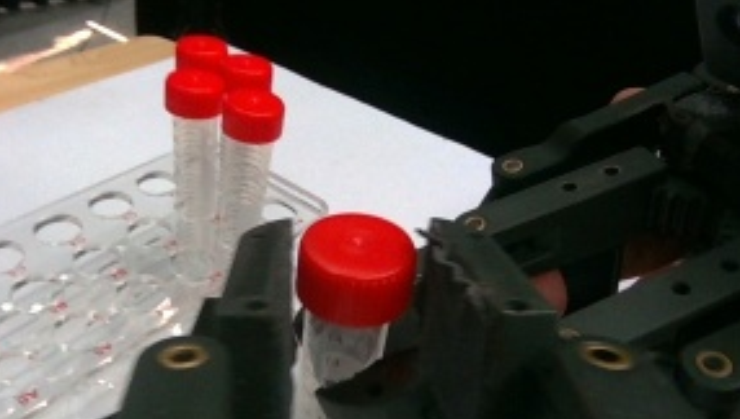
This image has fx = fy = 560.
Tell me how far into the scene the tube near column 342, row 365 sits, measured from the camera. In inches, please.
Approximately 4.2 inches.
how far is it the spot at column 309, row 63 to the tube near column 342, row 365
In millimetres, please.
Approximately 1165 millimetres.
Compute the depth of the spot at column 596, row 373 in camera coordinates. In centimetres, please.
Approximately 6.8 centimetres.
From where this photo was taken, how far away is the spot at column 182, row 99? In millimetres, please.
Approximately 191 millimetres.
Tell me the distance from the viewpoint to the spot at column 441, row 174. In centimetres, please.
Approximately 43.2 centimetres.
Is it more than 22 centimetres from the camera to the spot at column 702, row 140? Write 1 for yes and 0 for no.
0
